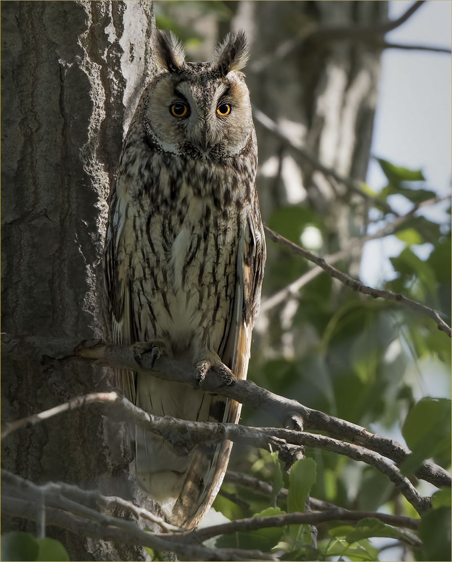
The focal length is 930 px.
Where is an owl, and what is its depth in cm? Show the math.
Pixel: (188, 259)
Edges: (175, 37), (178, 522)
Size in pixels = sqrt((178 - 175)^2 + (522 - 37)^2) = 485 px
Actual size: about 41.2 cm
Distance = focal length * actual size / size in pixels = 930 * 41.2 / 485 = 79.0 cm
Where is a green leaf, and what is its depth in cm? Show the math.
Pixel: (299, 489)
Edges: (292, 537), (305, 458)
Size in pixels = sqrt((305 - 292)^2 + (537 - 458)^2) = 80 px
Actual size: about 5.0 cm
Distance = focal length * actual size / size in pixels = 930 * 5.0 / 80 = 58.1 cm
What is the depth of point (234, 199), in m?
0.78
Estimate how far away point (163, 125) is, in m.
0.79
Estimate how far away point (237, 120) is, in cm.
82.2
